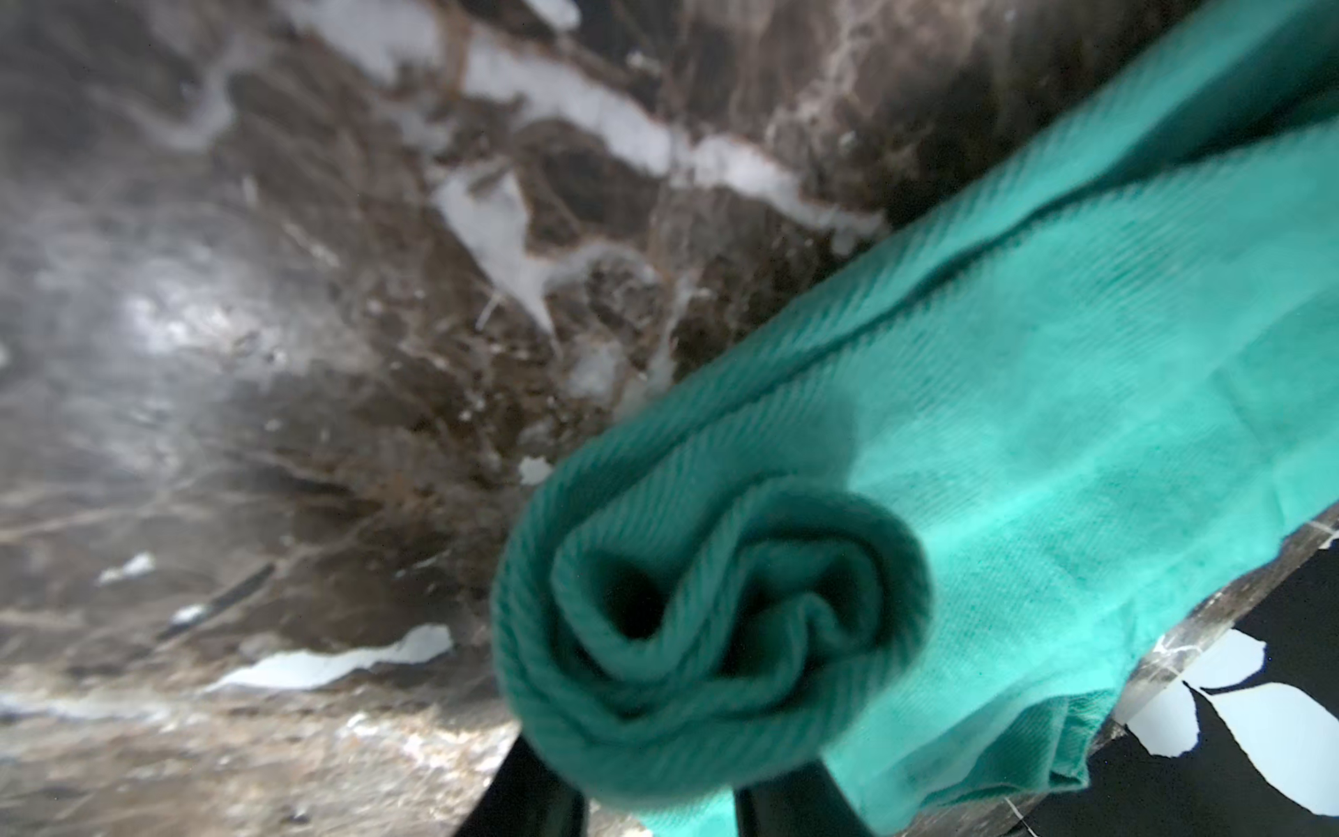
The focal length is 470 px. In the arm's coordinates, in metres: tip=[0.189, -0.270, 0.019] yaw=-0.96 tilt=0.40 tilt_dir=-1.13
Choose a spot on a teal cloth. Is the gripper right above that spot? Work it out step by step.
Teal cloth: pixel (992, 562)
Spot straight below the gripper: (649, 645)
Error right in the image ≈ 0.077 m
Error up in the image ≈ 0.009 m
Image right, in the arm's axes = (cos(yaw), sin(yaw)) = (cos(-0.96), sin(-0.96)) = (0.574, -0.819)
Image up, in the arm's axes = (-sin(yaw), cos(yaw)) = (0.819, 0.574)
Move = error right × image right + error up × image up = 0.077 × (0.574, -0.819) + 0.009 × (0.819, 0.574) = (0.052, -0.058) m
New position = tip + move = (0.189, -0.270) + (0.052, -0.058) = (0.241, -0.328) m
Length of the move = √(0.052² + (-0.058)²) = 0.078 m
Lined up (within 0.02 m)? 0.078 ≥ 0.02, so no
